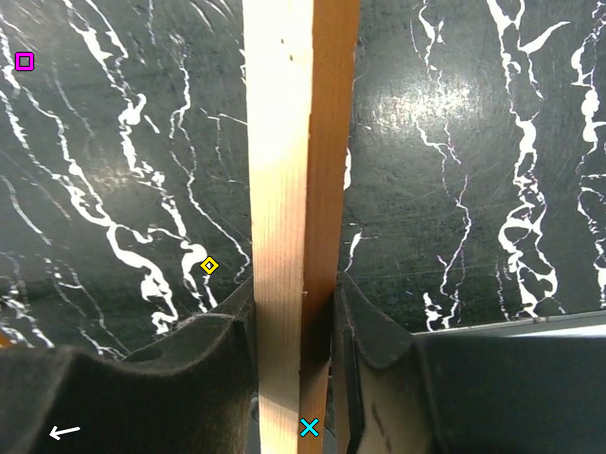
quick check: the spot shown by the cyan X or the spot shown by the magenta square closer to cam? spot shown by the cyan X
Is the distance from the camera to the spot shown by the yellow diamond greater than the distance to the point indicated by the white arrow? Yep.
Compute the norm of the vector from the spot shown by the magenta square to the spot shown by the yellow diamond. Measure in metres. 0.160
